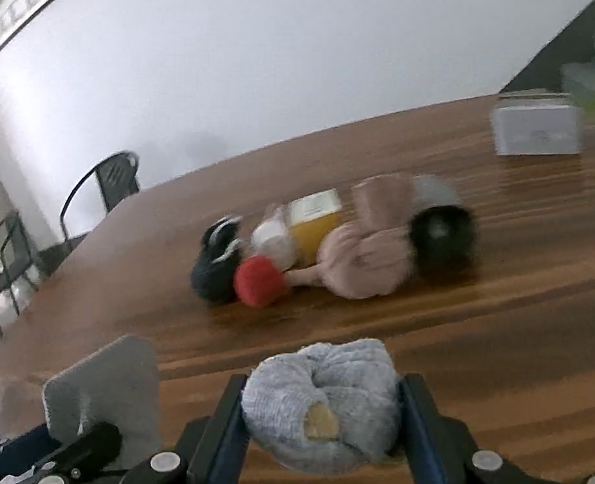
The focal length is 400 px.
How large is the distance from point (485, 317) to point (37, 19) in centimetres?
280.5

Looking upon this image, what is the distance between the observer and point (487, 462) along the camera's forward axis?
0.068 m

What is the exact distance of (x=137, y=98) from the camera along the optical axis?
204.1 cm

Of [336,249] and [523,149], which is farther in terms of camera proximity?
[523,149]

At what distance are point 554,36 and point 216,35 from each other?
1.628 meters

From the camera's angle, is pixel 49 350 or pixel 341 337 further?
pixel 49 350

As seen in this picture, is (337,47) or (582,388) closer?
(582,388)

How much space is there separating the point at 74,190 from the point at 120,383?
216.3 centimetres

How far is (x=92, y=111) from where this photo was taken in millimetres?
2133

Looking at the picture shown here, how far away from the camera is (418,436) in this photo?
85 millimetres

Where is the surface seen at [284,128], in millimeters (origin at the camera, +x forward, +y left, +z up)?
(1999, 71, 584)

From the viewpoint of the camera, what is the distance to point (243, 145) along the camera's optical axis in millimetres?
2096

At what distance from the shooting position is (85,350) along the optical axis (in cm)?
38.1

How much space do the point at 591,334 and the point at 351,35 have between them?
1.794m

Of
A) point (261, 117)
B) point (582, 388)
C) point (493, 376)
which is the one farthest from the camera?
point (261, 117)

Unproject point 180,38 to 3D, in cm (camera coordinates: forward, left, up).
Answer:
(182.1, 61.3, 105.7)

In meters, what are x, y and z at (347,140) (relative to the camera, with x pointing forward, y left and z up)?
(0.665, -0.083, 0.174)

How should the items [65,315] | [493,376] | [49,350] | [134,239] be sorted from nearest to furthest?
[493,376]
[49,350]
[65,315]
[134,239]

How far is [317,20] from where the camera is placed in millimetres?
1663

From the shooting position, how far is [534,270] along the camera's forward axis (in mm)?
257

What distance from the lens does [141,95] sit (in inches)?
79.98

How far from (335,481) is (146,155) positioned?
234.1 cm

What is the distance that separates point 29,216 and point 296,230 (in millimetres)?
3241
